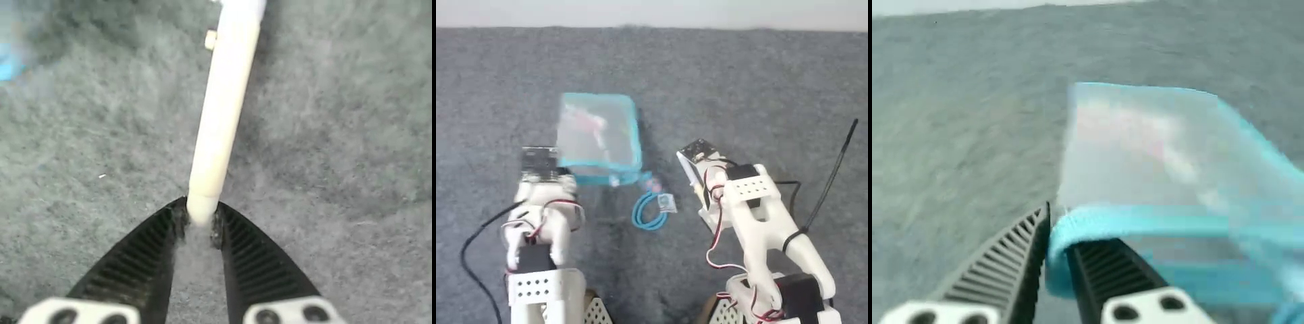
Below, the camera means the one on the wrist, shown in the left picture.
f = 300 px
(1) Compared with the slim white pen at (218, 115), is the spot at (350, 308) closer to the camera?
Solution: No
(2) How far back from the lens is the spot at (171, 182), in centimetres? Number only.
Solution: 13.7
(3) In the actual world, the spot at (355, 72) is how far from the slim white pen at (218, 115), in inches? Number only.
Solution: 2.1
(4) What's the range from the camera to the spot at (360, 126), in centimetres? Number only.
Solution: 12.1
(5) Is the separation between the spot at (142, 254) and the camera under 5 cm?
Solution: No
